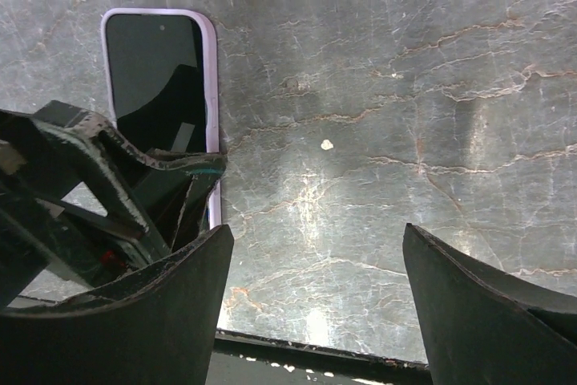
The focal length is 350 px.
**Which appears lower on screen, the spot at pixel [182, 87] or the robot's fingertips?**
The robot's fingertips

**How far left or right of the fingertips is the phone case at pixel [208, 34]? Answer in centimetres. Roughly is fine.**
Left 6 centimetres

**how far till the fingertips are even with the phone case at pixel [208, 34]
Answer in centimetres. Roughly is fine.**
12 centimetres

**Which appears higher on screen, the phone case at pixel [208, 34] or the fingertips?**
The phone case at pixel [208, 34]

